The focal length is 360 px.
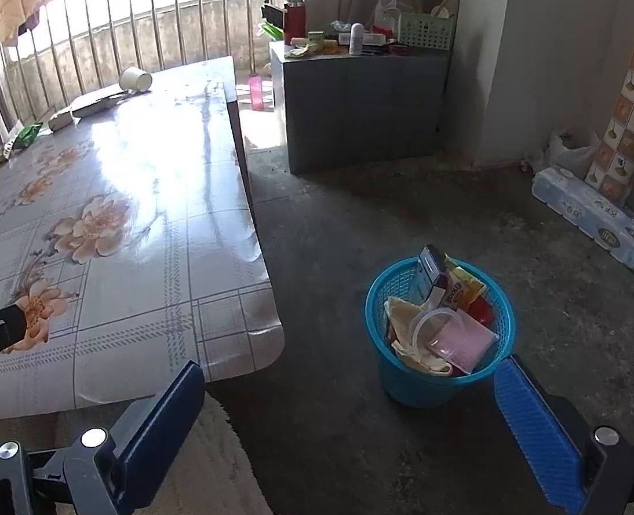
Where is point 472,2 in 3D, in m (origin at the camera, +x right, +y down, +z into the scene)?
(0.535, -0.930, 0.951)

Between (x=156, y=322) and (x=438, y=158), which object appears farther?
(x=438, y=158)

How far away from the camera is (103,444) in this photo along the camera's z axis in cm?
6.4

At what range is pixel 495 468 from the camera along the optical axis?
21.05 inches

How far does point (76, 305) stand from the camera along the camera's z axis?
0.245 metres

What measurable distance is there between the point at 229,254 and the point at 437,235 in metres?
0.836

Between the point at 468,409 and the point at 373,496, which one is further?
the point at 468,409

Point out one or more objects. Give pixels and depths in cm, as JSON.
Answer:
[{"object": "floor", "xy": [438, 490], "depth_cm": 52.3}, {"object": "basket", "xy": [441, 333], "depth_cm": 53.1}]

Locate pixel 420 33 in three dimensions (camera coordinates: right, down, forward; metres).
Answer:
(0.335, -0.766, 1.006)

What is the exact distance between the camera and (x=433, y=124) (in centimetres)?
121.3

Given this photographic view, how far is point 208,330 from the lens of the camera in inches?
8.93

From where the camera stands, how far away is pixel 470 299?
0.579 m

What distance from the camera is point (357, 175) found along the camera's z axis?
4.000ft

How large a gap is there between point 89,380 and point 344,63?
1060mm

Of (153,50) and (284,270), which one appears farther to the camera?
(153,50)

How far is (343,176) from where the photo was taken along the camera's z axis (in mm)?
1215

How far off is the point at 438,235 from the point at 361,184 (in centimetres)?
33.1

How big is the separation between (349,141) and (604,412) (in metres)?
1.130
